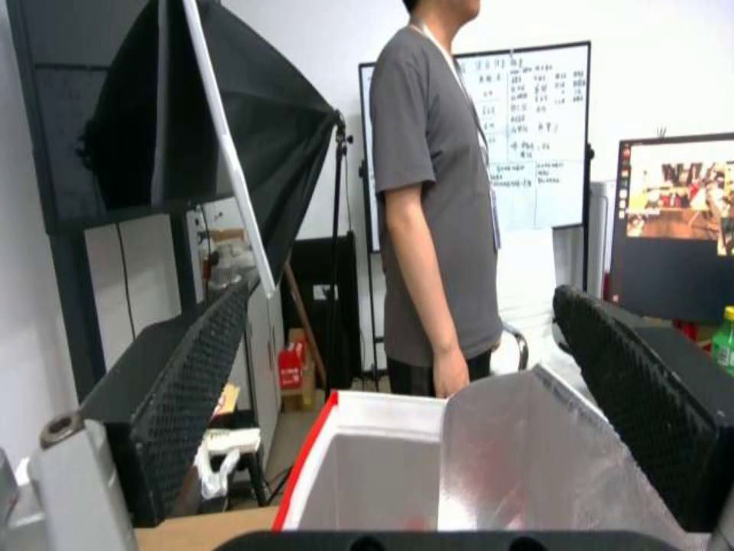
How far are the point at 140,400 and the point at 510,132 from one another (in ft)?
8.428

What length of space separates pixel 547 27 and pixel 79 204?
264.6 centimetres

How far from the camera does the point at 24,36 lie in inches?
22.17

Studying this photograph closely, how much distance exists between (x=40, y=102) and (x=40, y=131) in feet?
0.109

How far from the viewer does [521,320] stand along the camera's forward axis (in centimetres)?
181.3

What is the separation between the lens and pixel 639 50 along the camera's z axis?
2.351 meters

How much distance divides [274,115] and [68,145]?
1.878 feet

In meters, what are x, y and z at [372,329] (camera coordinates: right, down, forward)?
(0.036, 0.283, 2.691)

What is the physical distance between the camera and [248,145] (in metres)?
1.072

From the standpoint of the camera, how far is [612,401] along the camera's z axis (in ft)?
0.313

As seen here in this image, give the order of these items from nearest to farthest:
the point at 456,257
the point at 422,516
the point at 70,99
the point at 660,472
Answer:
the point at 660,472, the point at 422,516, the point at 70,99, the point at 456,257

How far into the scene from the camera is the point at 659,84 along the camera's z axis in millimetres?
2365

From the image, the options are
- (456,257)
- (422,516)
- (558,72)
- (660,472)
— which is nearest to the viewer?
(660,472)

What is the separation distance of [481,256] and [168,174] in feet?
2.574

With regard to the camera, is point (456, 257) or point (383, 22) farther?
point (383, 22)

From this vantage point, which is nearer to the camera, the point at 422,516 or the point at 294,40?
the point at 422,516

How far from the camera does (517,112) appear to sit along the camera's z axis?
2334 mm

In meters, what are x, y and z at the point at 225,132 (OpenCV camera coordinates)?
(-0.395, -0.300, 1.027)

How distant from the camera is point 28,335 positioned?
0.701 m

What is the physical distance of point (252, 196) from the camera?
108.3cm

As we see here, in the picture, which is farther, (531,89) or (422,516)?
(531,89)

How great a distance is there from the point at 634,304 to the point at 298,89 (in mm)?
1084

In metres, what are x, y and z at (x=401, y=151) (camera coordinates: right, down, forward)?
(0.073, -0.205, 0.812)
